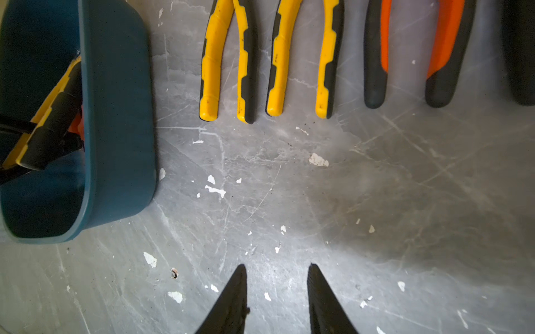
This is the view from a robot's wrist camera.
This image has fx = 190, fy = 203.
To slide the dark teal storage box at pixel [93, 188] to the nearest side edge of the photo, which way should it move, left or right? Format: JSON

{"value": "left"}

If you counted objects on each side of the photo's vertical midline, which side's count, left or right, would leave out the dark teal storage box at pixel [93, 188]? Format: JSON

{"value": "right"}

